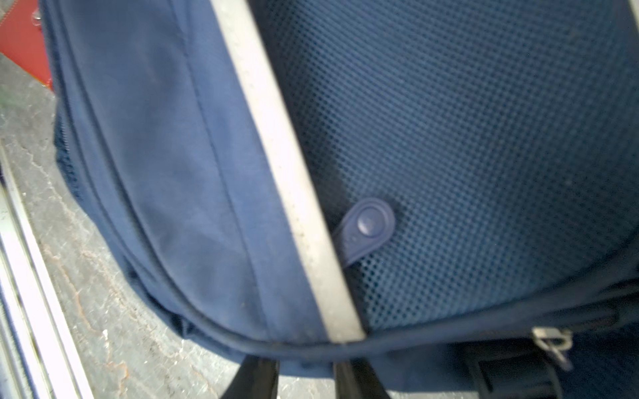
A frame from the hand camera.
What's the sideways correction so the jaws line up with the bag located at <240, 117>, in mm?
16 millimeters left

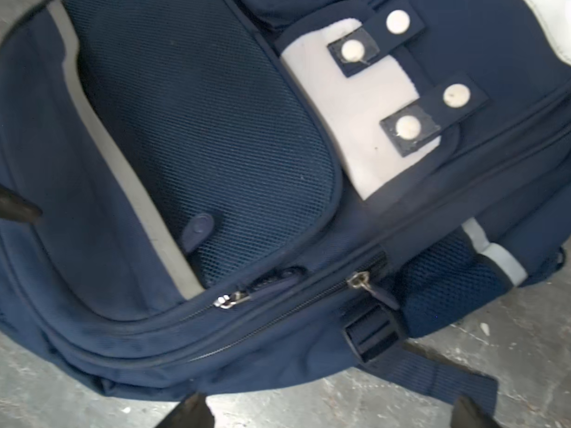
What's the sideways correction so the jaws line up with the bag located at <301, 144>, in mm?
15 millimeters left

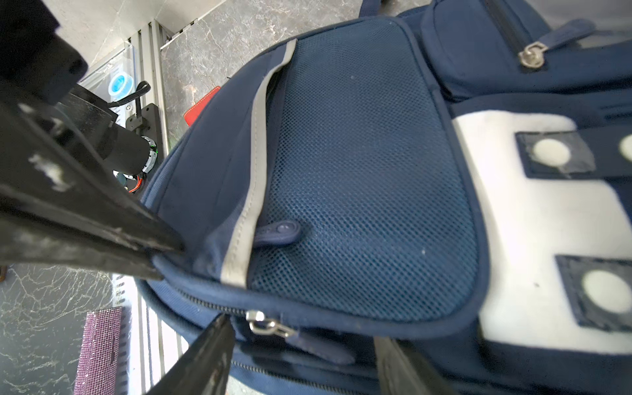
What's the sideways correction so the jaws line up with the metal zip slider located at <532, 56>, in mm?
131 millimeters right

